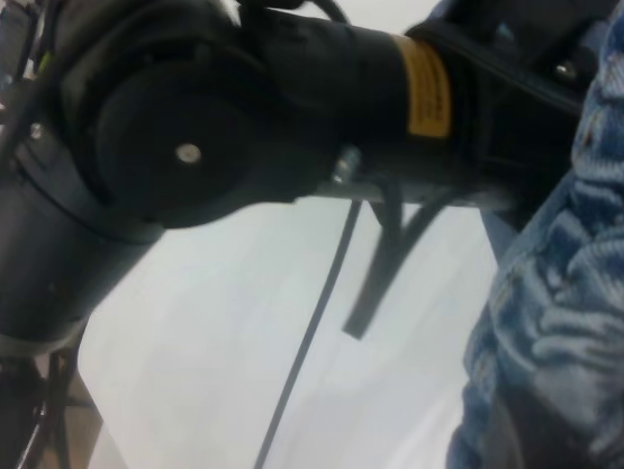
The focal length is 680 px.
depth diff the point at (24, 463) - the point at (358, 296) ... 1917 mm
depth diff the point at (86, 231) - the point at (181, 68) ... 30 mm
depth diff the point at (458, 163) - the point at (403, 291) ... -213 mm
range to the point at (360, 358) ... 467 mm
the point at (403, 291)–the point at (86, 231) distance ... 269 mm
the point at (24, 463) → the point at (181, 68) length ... 2565 mm
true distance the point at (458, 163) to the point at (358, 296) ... 254 mm
